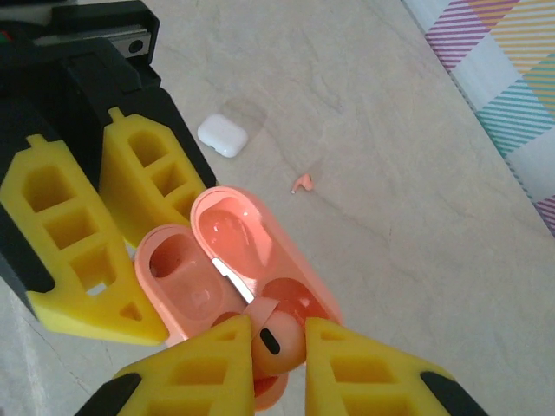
lens-to-closed white case near (223,136) distance	42.1 centimetres
camera depth of point (68,221)	8.8 centimetres
distance between point (479,347) and point (68,221)	48.0 centimetres
depth at point (215,168)	42.4 centimetres
range to point (479,347)	41.6 centimetres
more remote of point (100,266) and point (299,41)	point (299,41)
point (299,41) / the closed white case near (223,136) distance	23.3 centimetres
depth reading for point (273,246)	9.6 centimetres
